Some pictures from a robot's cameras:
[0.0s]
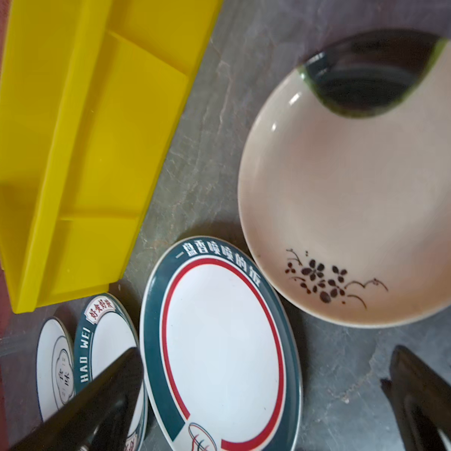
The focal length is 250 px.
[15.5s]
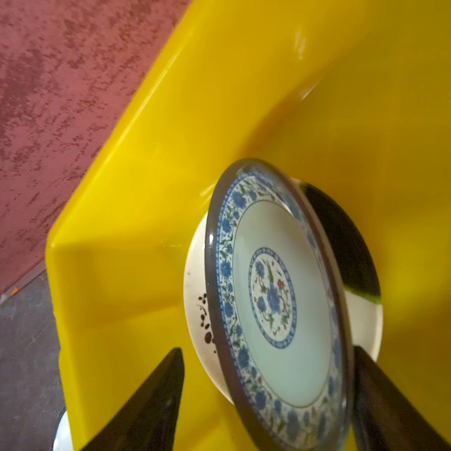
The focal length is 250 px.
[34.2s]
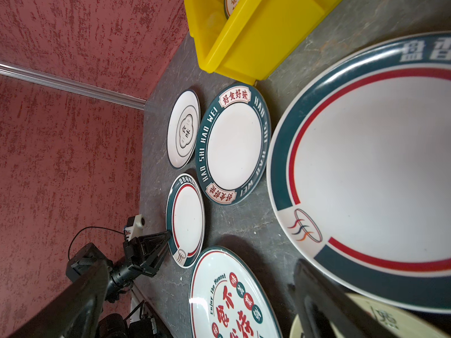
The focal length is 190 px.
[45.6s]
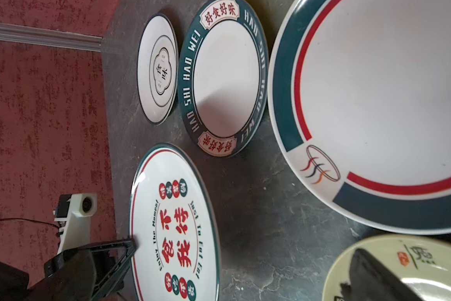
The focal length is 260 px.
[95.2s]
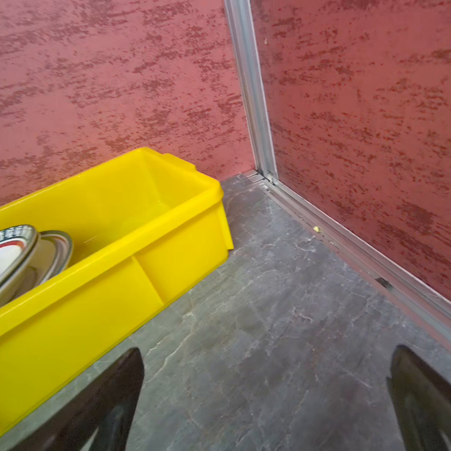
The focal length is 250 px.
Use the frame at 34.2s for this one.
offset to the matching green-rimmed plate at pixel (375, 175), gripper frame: right by 14.4 cm, up by 1.2 cm and forward by 6.8 cm
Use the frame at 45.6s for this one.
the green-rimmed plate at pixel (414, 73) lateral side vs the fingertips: right
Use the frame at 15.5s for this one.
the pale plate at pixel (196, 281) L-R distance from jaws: left by 4.7 cm
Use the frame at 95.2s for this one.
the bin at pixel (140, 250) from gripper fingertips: 17.5 cm
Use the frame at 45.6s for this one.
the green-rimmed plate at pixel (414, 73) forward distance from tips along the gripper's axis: 9.4 cm
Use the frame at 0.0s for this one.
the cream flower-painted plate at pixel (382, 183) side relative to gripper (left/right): right
